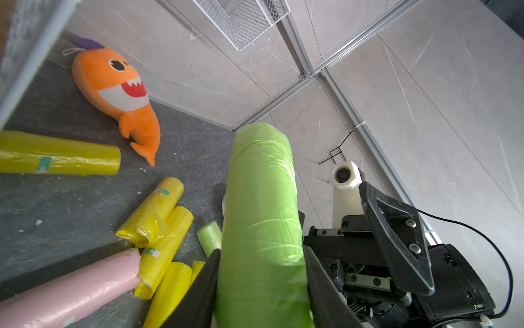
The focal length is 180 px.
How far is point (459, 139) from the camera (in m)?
0.567
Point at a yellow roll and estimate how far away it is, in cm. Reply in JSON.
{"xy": [144, 227], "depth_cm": 30.3}
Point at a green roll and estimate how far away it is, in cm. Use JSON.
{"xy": [262, 297], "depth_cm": 6.6}
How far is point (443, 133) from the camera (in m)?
0.585
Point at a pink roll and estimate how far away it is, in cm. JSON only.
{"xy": [62, 301], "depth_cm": 20.4}
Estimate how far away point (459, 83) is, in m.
0.578
